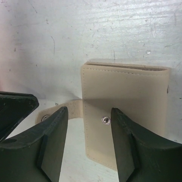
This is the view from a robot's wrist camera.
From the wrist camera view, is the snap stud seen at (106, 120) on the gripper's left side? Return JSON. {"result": false}
